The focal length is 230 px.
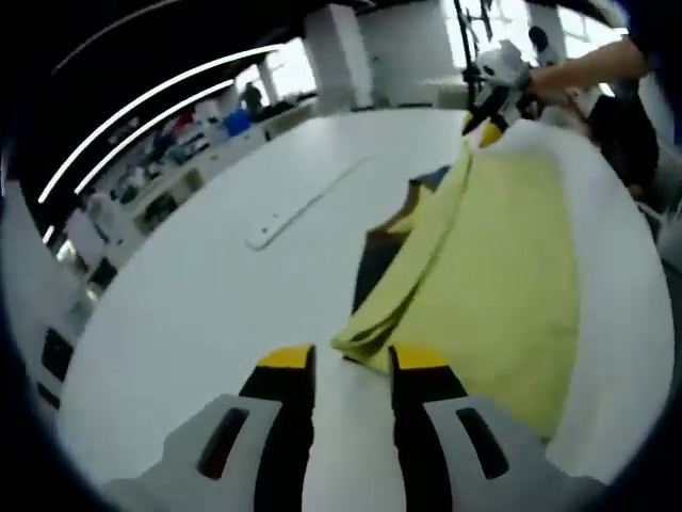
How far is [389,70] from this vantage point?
11.167ft

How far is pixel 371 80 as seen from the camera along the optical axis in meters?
3.391

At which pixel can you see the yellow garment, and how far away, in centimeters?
[501,267], 17.1 centimeters

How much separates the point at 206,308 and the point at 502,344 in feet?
1.040

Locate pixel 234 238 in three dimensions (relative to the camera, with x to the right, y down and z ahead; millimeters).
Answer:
(-190, -20, 338)

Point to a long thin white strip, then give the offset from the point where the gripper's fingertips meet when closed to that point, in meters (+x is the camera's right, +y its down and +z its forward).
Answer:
[304, 201], offset (-0.071, -0.130, 0.229)

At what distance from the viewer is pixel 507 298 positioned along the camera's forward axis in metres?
0.150

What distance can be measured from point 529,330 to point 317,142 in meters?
0.661

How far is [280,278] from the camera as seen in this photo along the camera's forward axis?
243 millimetres

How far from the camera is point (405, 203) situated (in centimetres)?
27.1

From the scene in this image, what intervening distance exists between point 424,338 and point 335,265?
0.121 meters

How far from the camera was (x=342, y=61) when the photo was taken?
2.963 meters

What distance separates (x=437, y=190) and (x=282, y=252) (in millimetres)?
214

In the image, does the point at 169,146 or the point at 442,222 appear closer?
the point at 442,222

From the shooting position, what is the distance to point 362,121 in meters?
0.688

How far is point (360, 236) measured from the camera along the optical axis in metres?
0.258

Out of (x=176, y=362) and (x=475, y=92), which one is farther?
(x=475, y=92)

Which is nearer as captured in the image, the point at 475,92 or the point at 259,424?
the point at 259,424

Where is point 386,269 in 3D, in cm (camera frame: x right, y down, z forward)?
(3.3, 1.7, 20.2)
